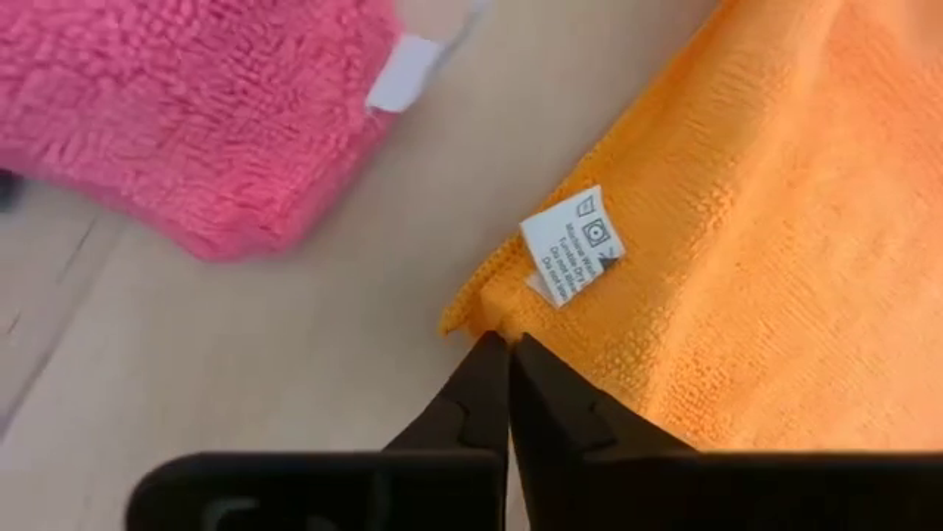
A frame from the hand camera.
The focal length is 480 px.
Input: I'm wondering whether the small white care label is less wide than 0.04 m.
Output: yes
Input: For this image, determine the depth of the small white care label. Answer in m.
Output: 0.113
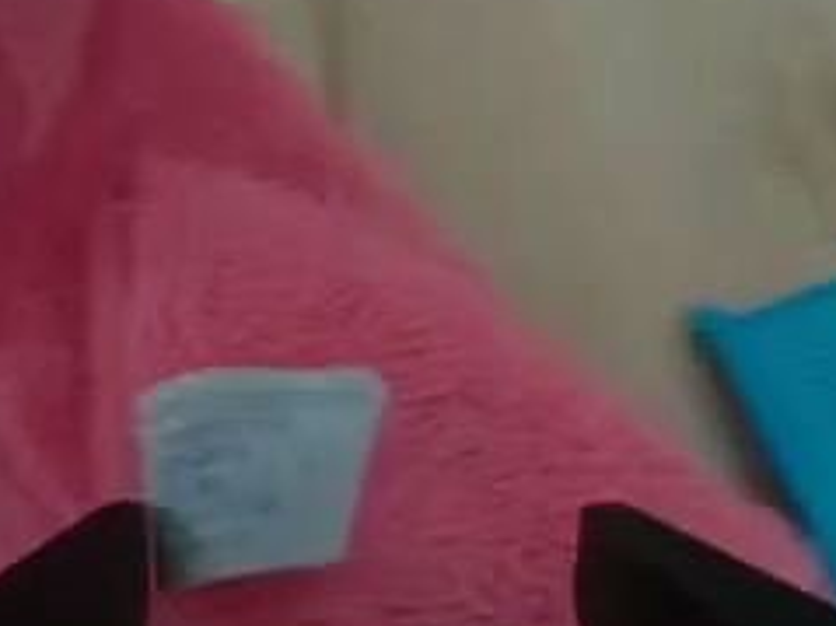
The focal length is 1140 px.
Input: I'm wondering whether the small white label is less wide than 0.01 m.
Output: no
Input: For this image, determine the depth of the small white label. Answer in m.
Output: 0.118
